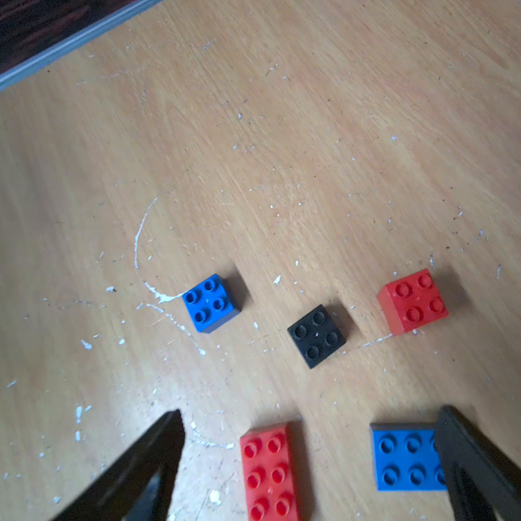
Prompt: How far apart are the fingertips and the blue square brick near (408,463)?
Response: The fingertips are 0.126 m from the blue square brick near (408,463).

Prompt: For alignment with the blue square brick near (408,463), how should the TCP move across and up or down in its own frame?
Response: The alignment correction needed for the blue square brick near (408,463) in the gripper frame is 0.064 m right and 0.098 m down.

